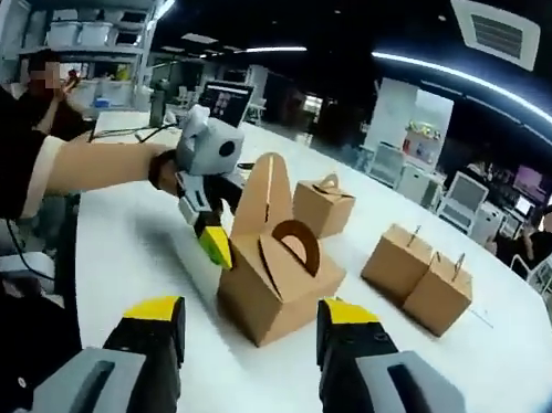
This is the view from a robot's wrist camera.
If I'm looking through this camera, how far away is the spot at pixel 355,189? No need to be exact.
The camera is 0.9m from the spot at pixel 355,189.

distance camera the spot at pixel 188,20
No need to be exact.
3.5m from the camera.

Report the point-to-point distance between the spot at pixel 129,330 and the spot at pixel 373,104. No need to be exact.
Estimated: 5.6m.

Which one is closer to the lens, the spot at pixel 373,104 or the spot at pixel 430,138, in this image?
It's the spot at pixel 430,138.

